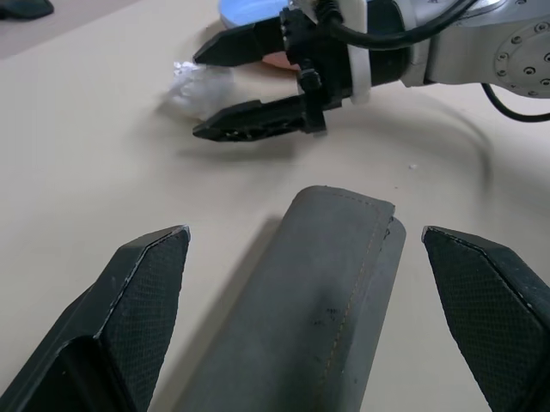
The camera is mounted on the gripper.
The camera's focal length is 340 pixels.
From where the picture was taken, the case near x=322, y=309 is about 13 centimetres away.
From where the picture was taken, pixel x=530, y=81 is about 19 centimetres away.
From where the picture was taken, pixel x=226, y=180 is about 22 centimetres away.
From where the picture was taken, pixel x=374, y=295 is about 14 centimetres away.
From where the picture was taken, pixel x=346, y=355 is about 12 centimetres away.
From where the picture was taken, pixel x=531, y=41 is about 18 centimetres away.
